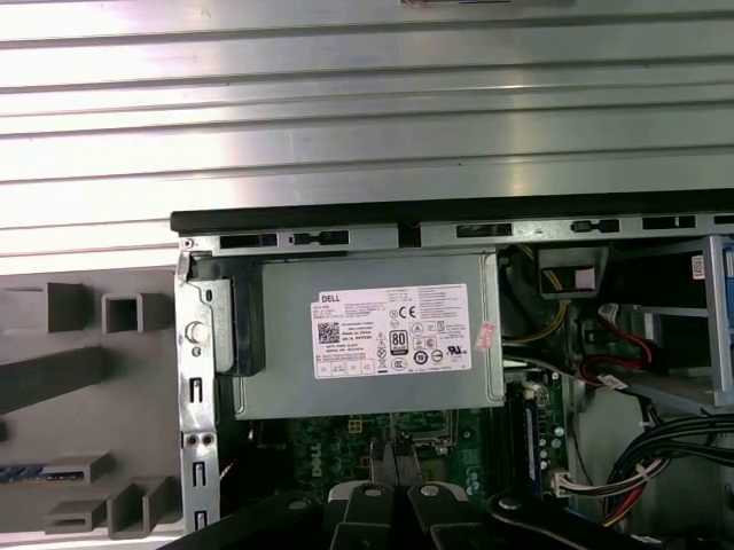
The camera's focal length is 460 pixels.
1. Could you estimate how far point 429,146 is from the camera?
Approximately 38.9 centimetres
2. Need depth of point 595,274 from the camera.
Approximately 22.9 centimetres
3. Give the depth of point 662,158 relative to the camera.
Approximately 39.2 centimetres
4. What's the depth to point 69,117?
Approximately 38.3 centimetres
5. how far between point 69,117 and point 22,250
Approximately 12.0 centimetres
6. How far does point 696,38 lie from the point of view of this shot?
Approximately 39.6 centimetres
